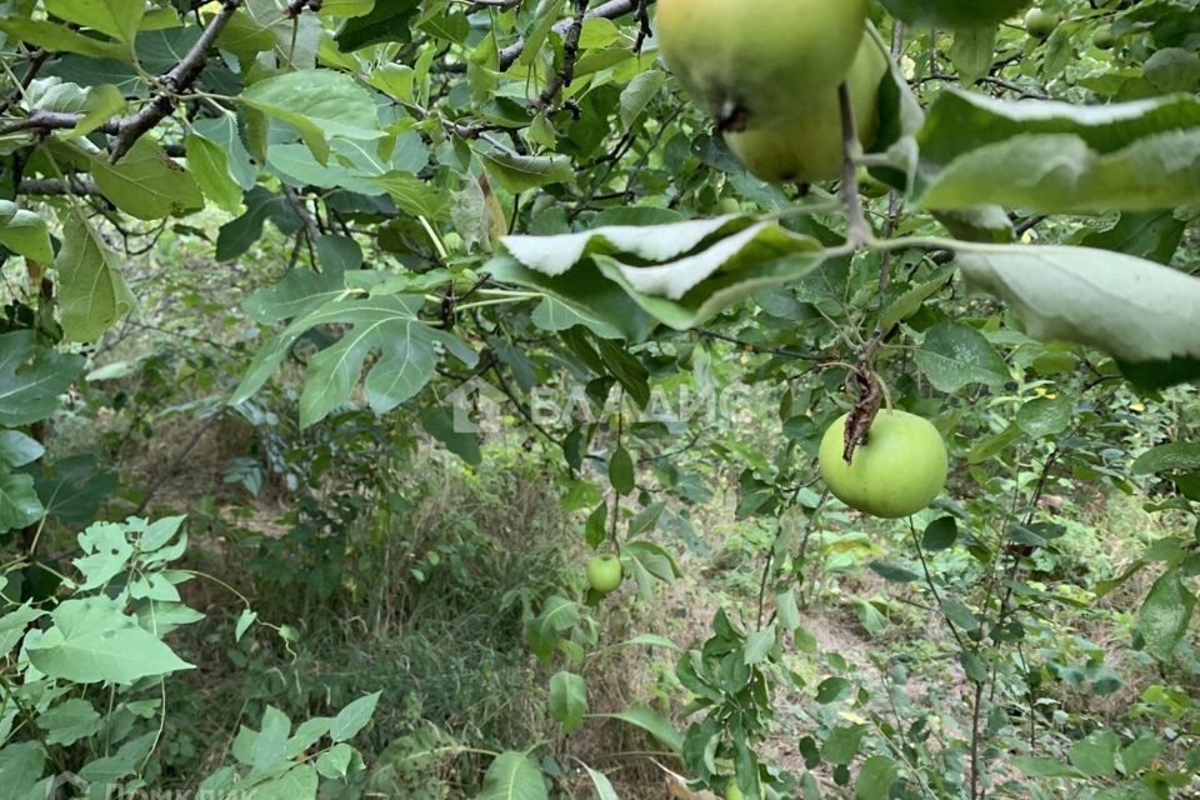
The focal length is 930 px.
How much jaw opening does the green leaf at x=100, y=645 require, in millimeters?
about 56mm
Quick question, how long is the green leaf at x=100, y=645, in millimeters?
about 109mm
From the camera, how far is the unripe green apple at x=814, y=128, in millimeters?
about 282mm
